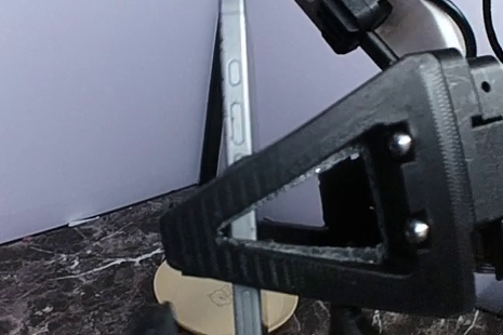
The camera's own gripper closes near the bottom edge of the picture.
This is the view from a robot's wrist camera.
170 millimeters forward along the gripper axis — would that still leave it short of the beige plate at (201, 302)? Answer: Yes.
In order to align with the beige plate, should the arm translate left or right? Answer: Left.
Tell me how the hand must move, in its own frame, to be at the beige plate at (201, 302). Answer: Left: 62 millimeters, down: 326 millimeters, forward: 264 millimeters.
